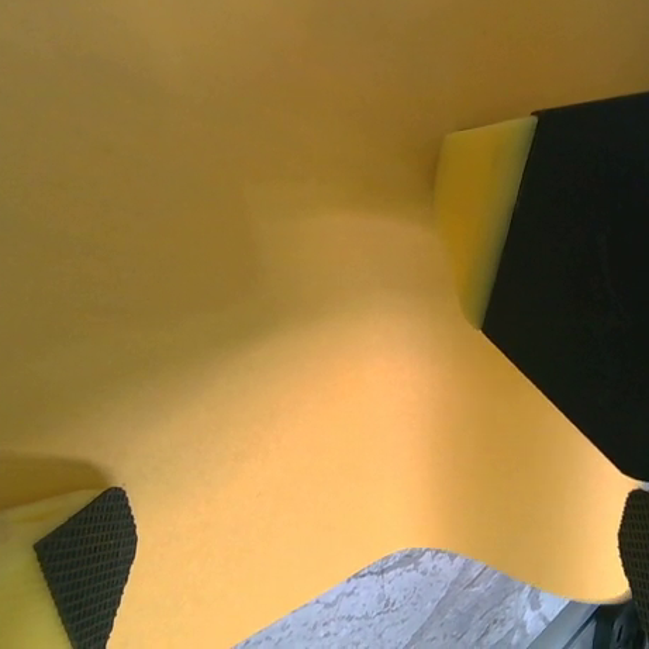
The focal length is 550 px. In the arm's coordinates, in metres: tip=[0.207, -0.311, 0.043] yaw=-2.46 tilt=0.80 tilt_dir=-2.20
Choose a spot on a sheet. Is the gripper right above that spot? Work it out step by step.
Sheet: pixel (262, 255)
Going straight down, the gripper lands at: (265, 451)
Gap right in the image ≈ 0.001 m
Gap up in the image ≈ 0.041 m
Image right, in the arm's axes = (cos(yaw), sin(yaw)) = (cos(-2.46), sin(-2.46)) = (-0.777, -0.630)
Image up, in the arm's axes = (-sin(yaw), cos(yaw)) = (0.630, -0.777)
Move = gap right × image right + gap up × image up = 0.001 × (-0.777, -0.630) + 0.041 × (0.630, -0.777) = (0.025, -0.032) m
New position = tip + move = (0.207, -0.311) + (0.025, -0.032) = (0.232, -0.343) m
Distance to move = √(0.025² + (-0.032)²) = 0.041 m
Lined up (within 0.02 m)? 0.041 ≥ 0.02, so no
